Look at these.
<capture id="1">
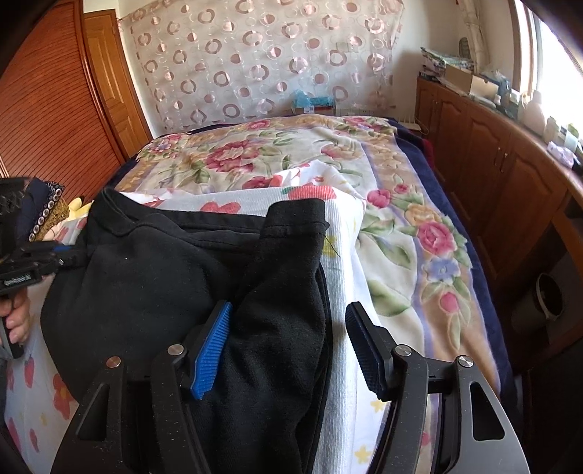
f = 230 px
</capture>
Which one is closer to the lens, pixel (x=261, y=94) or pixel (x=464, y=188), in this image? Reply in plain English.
Pixel (x=464, y=188) sits closer.

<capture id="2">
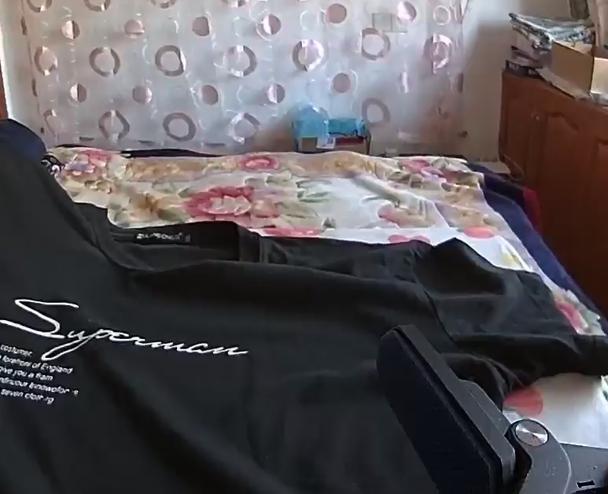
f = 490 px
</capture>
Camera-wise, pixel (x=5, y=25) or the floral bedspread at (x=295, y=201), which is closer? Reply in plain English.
The floral bedspread at (x=295, y=201) is in front.

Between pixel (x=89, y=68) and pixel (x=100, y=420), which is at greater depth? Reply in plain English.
Pixel (x=89, y=68), it's more distant.

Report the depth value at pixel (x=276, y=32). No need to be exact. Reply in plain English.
193 centimeters or so.

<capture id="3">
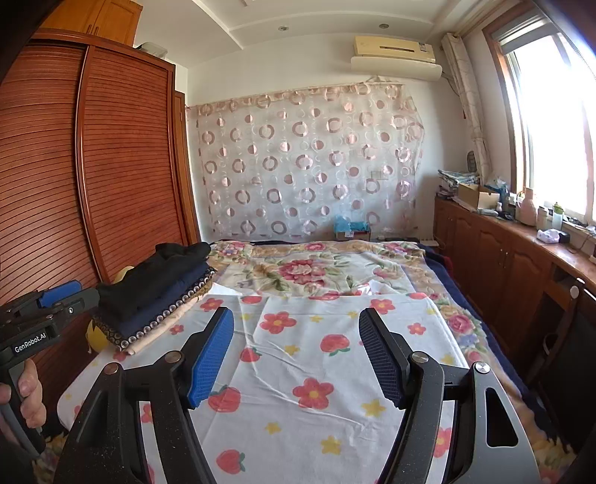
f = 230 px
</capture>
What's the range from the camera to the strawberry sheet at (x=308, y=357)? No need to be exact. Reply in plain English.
34 centimeters or so.

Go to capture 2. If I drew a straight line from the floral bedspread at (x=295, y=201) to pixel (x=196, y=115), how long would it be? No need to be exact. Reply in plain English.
About 104 centimeters apart.

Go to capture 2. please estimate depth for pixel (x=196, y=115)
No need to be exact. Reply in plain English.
The depth is 206 centimeters.

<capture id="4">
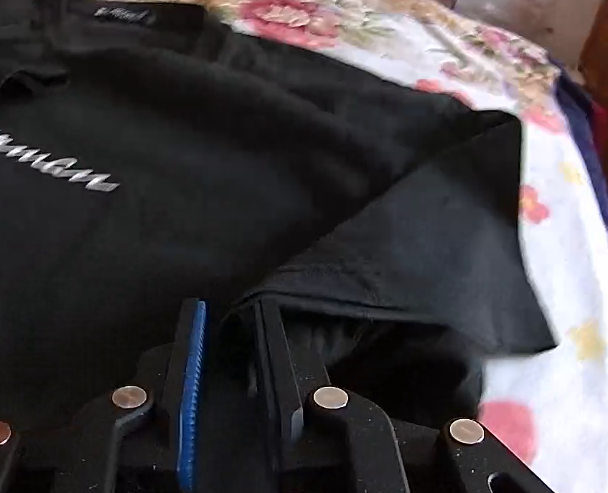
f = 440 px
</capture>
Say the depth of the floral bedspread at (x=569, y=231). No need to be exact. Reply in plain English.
Its depth is about 23 centimeters.

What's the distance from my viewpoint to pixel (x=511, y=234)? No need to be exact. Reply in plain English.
Pixel (x=511, y=234) sits about 20 centimeters away.

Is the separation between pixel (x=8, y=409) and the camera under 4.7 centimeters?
no

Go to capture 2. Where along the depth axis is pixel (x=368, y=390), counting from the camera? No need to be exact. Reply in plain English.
The camera is 30 centimeters from pixel (x=368, y=390).

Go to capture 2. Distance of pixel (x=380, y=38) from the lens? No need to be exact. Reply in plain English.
195 centimeters from the camera.

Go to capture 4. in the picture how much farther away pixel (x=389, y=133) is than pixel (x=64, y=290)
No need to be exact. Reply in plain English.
9 centimeters farther.

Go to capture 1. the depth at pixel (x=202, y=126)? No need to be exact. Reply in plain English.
Depth: 176 centimeters.

